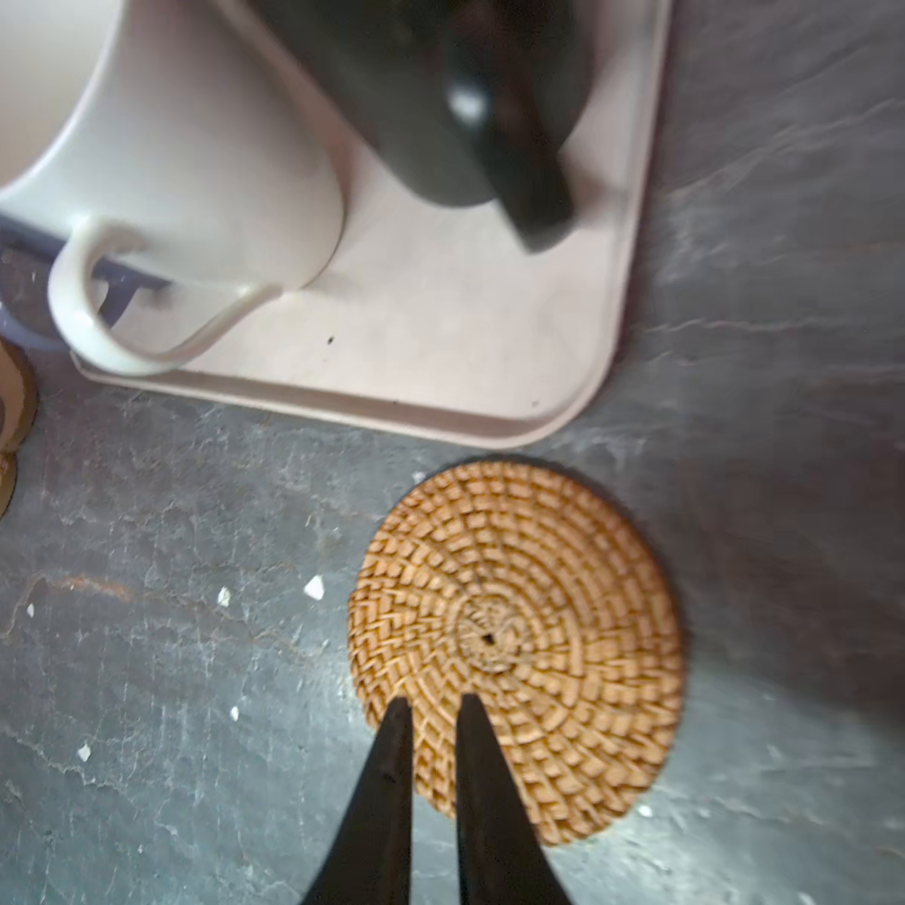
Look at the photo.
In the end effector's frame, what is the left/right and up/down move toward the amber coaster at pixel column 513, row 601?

0.029m to the right; 0.027m down

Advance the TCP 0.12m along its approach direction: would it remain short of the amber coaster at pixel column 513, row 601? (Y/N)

N

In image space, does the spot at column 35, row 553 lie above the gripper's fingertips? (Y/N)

Y

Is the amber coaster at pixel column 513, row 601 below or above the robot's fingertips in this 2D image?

above

